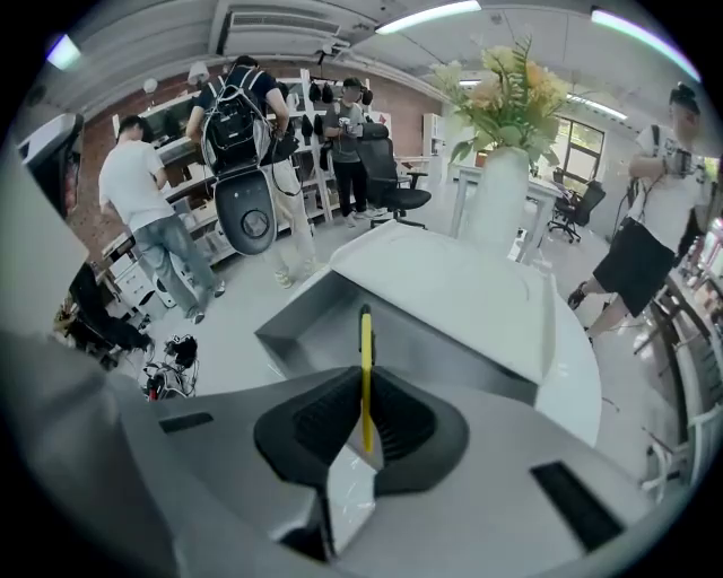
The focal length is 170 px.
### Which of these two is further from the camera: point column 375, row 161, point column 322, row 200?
point column 322, row 200

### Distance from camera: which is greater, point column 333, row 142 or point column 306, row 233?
point column 333, row 142

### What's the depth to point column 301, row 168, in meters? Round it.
1.8 m

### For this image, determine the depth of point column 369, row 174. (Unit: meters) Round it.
1.4 m

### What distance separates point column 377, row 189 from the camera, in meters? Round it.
1.5 m

